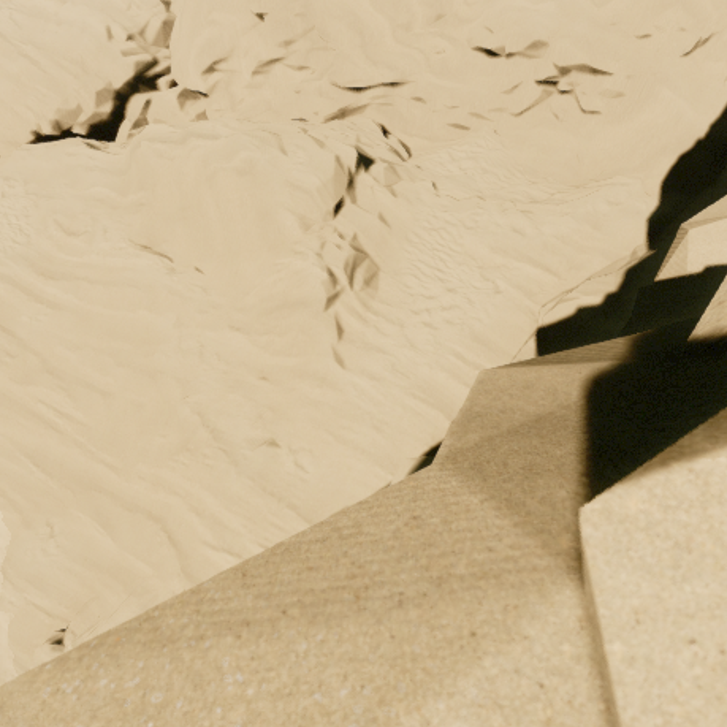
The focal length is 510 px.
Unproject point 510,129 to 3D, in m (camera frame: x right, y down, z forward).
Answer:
(5.00, -7.90, 16.32)

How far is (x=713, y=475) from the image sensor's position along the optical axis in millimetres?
435

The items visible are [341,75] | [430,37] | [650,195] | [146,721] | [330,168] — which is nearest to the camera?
[146,721]

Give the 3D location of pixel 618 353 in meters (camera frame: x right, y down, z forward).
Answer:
(0.75, -0.03, 1.42)

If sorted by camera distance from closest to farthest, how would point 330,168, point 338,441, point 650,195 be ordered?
point 338,441 < point 330,168 < point 650,195

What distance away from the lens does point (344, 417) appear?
11784 millimetres

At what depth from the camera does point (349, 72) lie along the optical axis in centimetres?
1667

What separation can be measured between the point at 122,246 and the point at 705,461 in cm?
1821

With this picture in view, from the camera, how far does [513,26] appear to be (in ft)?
45.5

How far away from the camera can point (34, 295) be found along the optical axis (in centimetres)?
1746

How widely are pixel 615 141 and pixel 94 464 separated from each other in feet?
62.5

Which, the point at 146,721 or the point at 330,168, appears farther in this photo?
the point at 330,168

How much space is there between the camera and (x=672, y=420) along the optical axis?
2.78 feet

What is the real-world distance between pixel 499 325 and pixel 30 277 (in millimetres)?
14983

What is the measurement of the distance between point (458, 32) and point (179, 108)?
11379 millimetres

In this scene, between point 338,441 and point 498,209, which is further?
point 498,209

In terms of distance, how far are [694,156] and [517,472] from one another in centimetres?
1644

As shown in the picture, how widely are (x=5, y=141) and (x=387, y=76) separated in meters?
14.7

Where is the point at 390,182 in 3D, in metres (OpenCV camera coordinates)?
(0.85, -5.31, 14.67)

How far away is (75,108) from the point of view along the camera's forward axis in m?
19.7

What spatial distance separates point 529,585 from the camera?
570 millimetres

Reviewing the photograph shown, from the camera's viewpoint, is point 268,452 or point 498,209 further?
point 498,209

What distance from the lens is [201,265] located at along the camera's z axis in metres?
15.5
